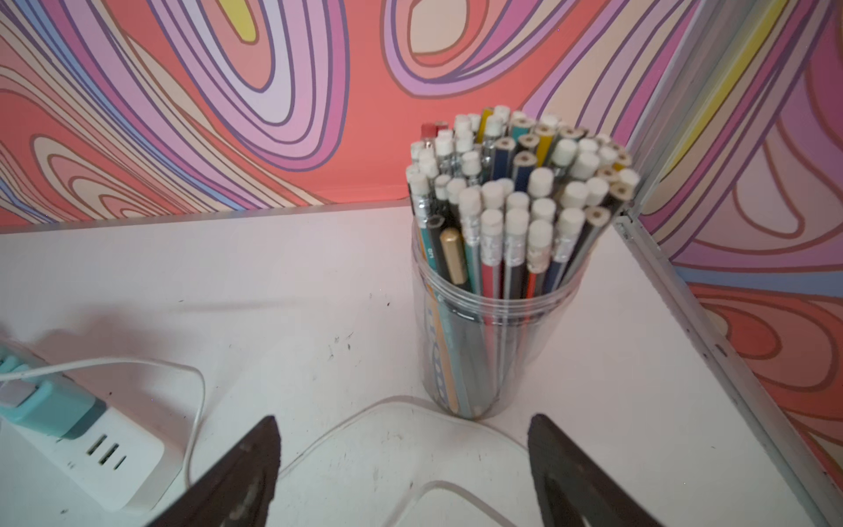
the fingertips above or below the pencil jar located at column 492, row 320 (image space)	Below.
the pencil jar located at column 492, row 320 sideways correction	3.5 cm to the right.
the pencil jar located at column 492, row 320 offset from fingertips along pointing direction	4.1 cm.
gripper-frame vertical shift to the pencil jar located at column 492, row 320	1.1 cm up.
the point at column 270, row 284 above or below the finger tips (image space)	Above.
